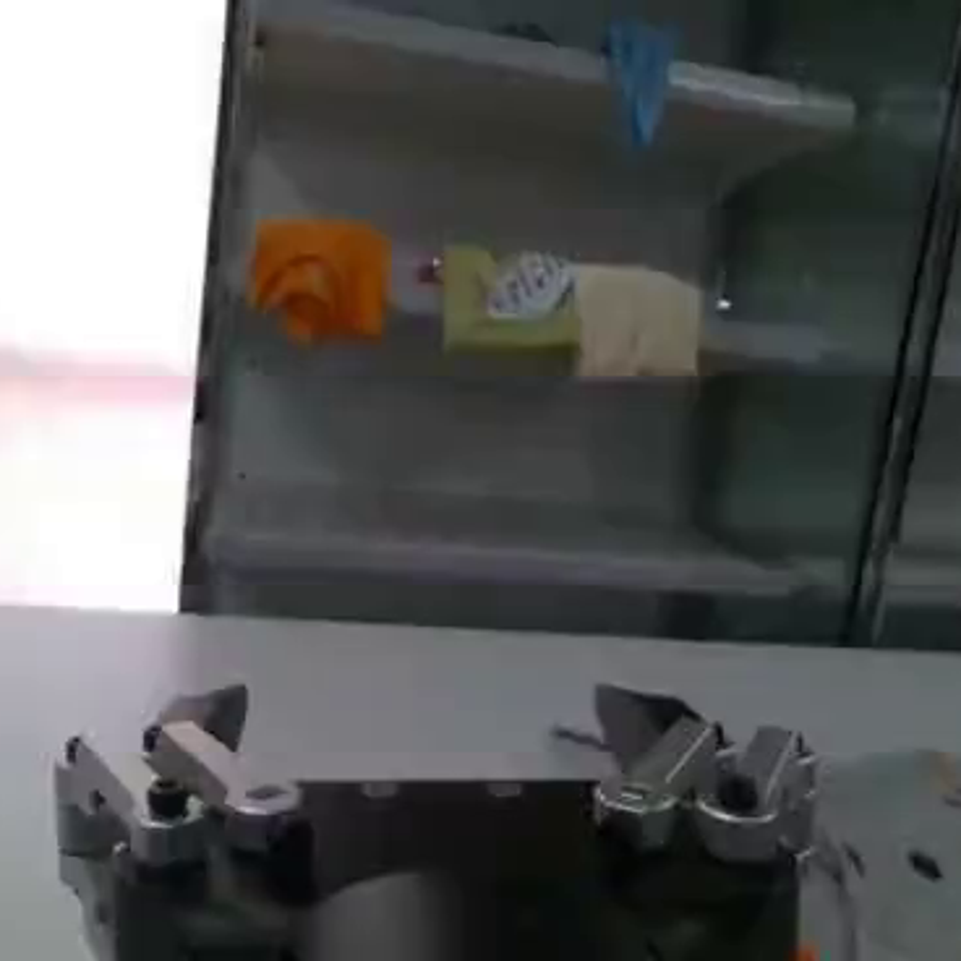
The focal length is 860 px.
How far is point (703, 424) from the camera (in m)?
1.63
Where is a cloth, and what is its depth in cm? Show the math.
Location: (322, 262)
Edges: (250, 277), (388, 286)
Apparent size = √((388 - 250)² + (286 - 277)²) = 138 px
Physical size ≈ 18.2 cm
Distance from the camera = focal length · physical size / apparent size = 860 · 18.2 / 138 = 113.4 cm
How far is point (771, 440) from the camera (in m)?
1.45
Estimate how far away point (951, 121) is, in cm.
114.4
